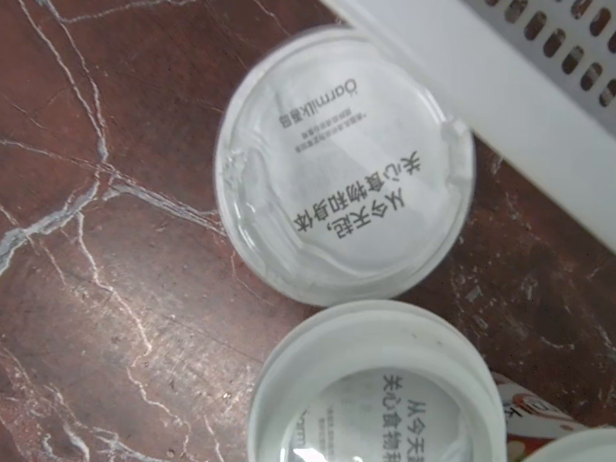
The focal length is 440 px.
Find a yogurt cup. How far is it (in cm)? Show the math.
Pixel: (346, 159)
Endpoints: (236, 91), (437, 264)
Span in the image = √((437 − 236)² + (264 − 91)²) = 265 px
Actual span ≈ 7.1 cm
Distance from the camera = focal length × actual span ÷ span in the image = 440 × 7.1 ÷ 265 = 11.8 cm
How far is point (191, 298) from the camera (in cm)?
18.3
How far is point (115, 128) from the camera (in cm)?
17.3
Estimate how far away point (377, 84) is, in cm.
11.9
